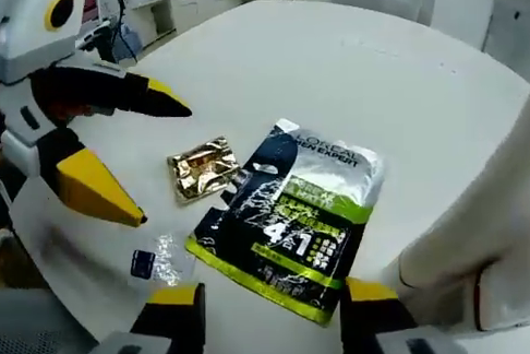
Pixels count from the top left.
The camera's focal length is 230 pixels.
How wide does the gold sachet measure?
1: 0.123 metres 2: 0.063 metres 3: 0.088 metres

2

